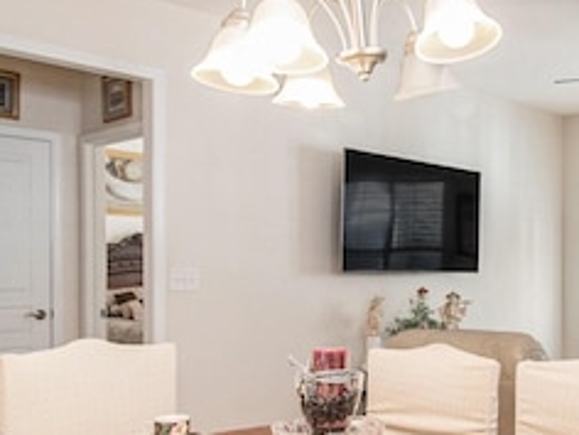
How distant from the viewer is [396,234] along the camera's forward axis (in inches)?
194

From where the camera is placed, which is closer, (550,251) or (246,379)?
(246,379)

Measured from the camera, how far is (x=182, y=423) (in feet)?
6.27

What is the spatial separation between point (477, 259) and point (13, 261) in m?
3.12

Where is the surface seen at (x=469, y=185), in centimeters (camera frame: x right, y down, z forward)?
(140, -25, 550)

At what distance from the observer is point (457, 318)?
5182mm

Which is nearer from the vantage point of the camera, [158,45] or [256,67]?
[256,67]

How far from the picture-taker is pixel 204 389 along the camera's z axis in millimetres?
4160

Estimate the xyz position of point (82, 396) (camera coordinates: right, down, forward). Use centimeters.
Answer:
(-56, 52, 225)

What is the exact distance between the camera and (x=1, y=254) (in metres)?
5.08

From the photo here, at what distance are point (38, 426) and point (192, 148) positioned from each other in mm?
2273

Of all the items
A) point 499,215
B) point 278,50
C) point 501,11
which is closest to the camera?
point 278,50

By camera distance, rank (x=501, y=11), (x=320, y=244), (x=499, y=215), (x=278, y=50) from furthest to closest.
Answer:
(x=499, y=215)
(x=320, y=244)
(x=501, y=11)
(x=278, y=50)

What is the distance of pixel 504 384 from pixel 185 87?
238 centimetres

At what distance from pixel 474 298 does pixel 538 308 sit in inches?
37.3

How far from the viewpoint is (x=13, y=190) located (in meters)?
5.16

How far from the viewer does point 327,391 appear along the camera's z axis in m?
1.36

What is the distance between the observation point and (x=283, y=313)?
4.50 metres

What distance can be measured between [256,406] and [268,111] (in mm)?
1730

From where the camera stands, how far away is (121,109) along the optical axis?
5012 mm

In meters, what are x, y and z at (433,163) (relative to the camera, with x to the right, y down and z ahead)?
(1.07, -0.40, 5.33)

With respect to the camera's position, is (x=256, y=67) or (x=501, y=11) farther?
(x=501, y=11)

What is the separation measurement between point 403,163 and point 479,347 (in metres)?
2.18
